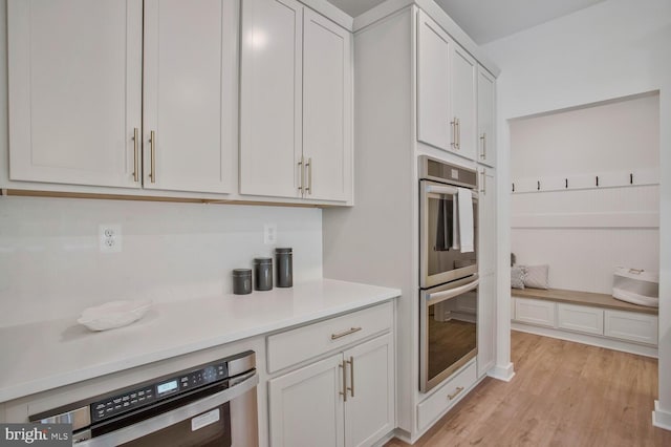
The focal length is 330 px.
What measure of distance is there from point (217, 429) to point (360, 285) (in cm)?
108

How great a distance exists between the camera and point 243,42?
5.08 feet

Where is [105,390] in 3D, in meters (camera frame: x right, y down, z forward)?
(-0.64, 0.47, 0.92)

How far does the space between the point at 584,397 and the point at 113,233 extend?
10.5 feet

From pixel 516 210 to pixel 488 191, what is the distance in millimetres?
2129

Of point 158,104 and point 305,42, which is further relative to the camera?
point 305,42

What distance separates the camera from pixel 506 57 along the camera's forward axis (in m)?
2.76

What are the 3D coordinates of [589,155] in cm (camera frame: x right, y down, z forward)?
(298, -79, 386)

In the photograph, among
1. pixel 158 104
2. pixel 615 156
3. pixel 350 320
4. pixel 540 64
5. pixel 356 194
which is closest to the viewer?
pixel 158 104

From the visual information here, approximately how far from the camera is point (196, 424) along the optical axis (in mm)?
1078

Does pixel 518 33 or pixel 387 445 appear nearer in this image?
pixel 387 445

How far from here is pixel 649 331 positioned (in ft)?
10.0

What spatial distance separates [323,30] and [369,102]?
1.56 feet

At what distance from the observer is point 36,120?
106 cm

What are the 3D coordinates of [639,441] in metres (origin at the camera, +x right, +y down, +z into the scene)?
(1.77, 1.27, 1.93)

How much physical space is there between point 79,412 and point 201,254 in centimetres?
91

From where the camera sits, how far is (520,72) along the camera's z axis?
2680mm

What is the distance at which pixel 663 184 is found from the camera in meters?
2.06

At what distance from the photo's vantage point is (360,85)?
2076 mm

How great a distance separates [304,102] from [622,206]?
3820mm

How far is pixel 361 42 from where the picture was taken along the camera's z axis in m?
2.06

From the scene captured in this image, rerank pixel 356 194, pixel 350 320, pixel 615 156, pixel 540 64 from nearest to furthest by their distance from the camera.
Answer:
1. pixel 350 320
2. pixel 356 194
3. pixel 540 64
4. pixel 615 156
